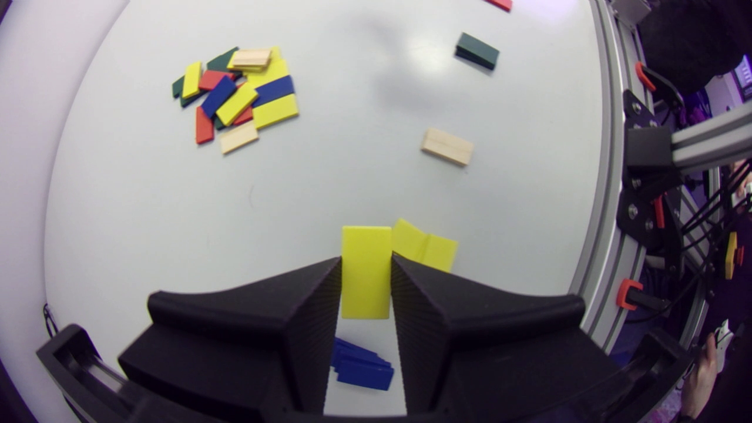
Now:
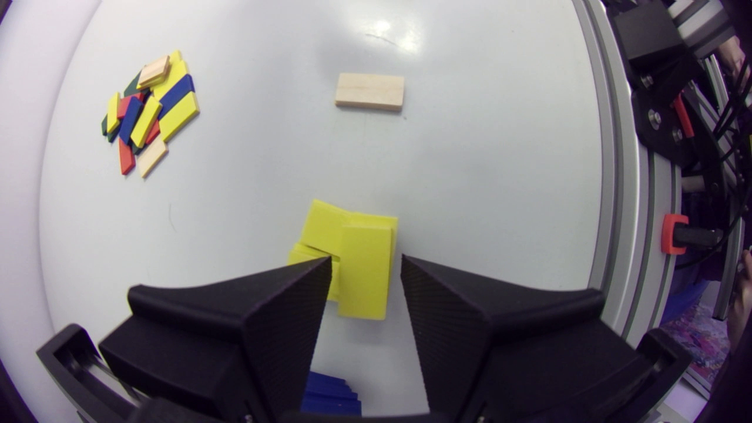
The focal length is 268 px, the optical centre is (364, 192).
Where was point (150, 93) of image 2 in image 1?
[242, 76]
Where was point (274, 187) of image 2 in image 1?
[360, 198]
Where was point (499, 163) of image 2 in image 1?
[518, 217]
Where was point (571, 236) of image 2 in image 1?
[553, 277]
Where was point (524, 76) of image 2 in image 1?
[550, 159]
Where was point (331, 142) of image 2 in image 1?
[412, 176]
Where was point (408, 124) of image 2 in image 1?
[467, 177]
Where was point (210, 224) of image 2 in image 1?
[293, 213]
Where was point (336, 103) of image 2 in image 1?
[422, 149]
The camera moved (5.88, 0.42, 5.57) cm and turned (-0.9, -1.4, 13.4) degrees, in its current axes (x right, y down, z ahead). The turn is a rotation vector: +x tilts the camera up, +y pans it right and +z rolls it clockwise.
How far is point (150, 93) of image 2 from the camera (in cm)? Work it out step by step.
Same point in image 1: (242, 76)
Lens distortion: too large to triangulate
Depth ≈ 17.8 cm
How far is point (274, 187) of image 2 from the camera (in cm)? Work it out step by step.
Same point in image 1: (360, 198)
Lens distortion: small
With the camera's turn undone = (360, 198) rotated by (0.9, 1.4, -13.4) degrees = (367, 194)
Parallax in x = 367 - 274 = 93 px
Pixels from centre = 367 - 364 = 3 px
Depth = (focal length × move right - pixels from centre × move ahead) / parallax = (268 × 5.88 - 3 × 5.57) / 93 = (1575.84 - 16.71) / 93 = 1559.13 / 93 = 16.8 cm
